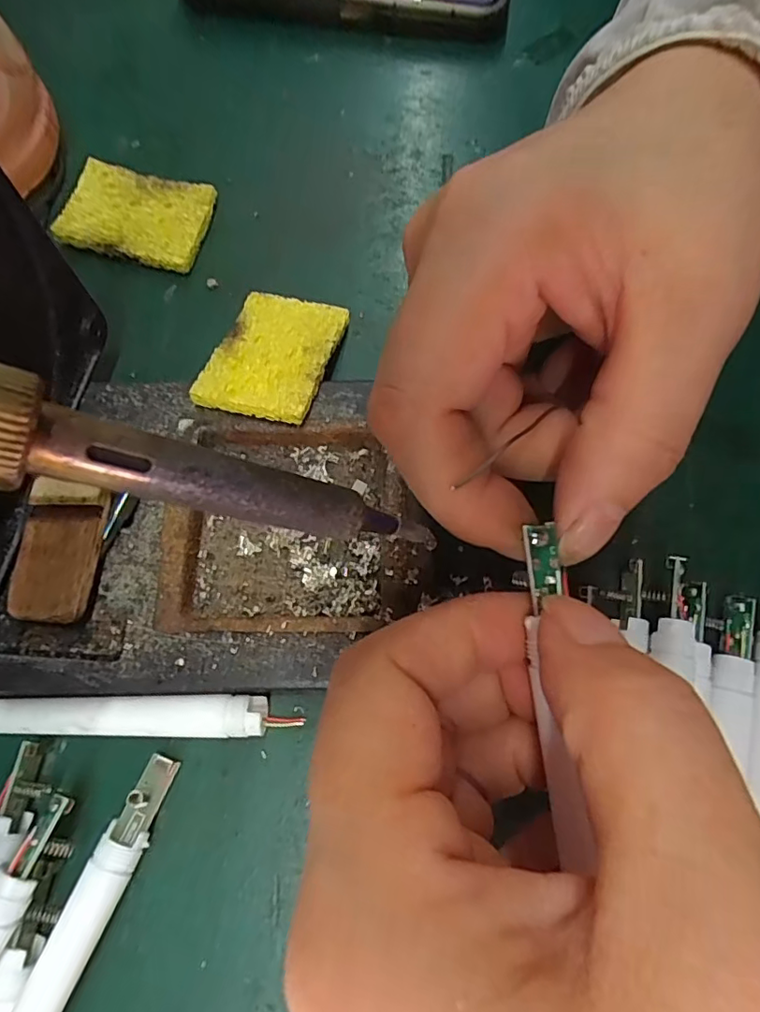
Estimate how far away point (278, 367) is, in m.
0.189
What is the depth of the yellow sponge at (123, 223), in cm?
21.9
